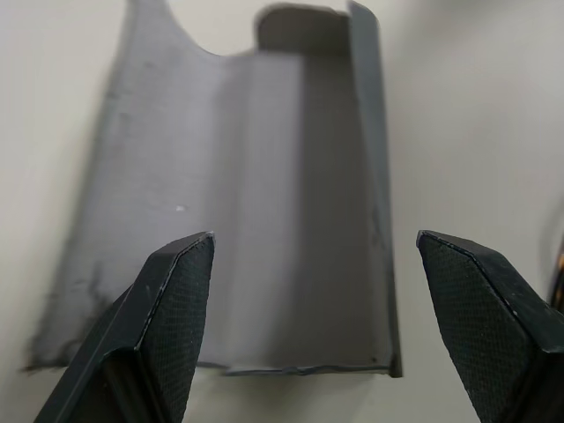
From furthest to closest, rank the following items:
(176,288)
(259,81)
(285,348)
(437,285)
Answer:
1. (259,81)
2. (285,348)
3. (437,285)
4. (176,288)

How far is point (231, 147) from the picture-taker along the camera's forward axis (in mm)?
149

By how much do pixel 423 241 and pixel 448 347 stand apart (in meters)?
0.029

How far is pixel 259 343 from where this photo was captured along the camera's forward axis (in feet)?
0.379

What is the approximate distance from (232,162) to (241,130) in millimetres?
16

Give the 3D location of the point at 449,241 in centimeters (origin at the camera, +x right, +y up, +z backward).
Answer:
(4.3, -0.8, -8.9)

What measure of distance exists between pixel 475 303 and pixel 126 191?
0.125m

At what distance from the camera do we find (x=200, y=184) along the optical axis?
142mm

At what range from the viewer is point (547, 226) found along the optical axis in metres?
0.137

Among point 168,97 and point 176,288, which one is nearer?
point 176,288

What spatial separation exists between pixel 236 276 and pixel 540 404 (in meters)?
0.092

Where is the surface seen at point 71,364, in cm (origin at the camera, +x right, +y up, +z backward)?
(-3.4, -2.5, -5.6)

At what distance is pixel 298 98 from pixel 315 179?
0.139 ft

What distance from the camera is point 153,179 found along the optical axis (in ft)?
0.465

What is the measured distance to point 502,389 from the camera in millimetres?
64

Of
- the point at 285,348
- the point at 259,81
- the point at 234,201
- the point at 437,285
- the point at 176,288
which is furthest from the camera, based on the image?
the point at 259,81

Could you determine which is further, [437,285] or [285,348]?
[285,348]

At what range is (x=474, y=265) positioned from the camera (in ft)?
0.241

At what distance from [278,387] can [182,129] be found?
11.0cm

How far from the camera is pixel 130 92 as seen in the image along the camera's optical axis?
0.516 ft

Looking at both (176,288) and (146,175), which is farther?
(146,175)

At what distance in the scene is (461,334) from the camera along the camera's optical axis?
0.256ft

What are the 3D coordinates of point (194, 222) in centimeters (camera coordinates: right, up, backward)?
(-3.4, -0.4, -13.5)
